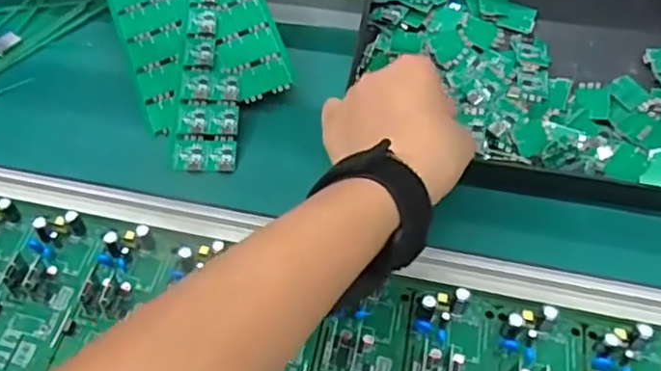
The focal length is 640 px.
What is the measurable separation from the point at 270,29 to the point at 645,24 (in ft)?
0.865

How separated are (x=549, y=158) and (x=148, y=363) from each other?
0.299 meters

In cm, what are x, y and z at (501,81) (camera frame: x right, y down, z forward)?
(11.2, -6.9, 43.6)

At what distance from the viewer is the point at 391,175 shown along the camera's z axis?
29.4 cm

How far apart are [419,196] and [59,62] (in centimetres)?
35.5

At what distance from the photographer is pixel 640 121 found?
17.04 inches

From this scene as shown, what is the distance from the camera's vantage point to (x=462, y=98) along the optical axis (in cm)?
43.4

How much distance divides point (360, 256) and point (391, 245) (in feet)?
0.052

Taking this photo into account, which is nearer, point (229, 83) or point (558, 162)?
point (558, 162)

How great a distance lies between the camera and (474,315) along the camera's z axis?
389 mm

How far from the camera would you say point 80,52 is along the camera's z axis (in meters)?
0.515

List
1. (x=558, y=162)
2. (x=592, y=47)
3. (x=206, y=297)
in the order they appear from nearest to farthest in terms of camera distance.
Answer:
(x=206, y=297)
(x=558, y=162)
(x=592, y=47)

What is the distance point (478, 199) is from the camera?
0.416 meters

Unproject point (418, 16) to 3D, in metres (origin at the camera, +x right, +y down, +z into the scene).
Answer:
(0.061, -0.120, 0.464)

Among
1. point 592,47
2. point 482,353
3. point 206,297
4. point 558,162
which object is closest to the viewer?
point 206,297

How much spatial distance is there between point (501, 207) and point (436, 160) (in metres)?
0.120

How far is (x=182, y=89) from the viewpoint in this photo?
18.12 inches

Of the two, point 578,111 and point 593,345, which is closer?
point 593,345

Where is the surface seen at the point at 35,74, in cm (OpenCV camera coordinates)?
(-24.2, -9.1, 50.4)

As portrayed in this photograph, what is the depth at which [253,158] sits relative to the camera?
1.488ft

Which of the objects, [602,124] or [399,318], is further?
[602,124]

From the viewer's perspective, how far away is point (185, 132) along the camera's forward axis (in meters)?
0.447

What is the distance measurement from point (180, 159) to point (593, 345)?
0.282 m
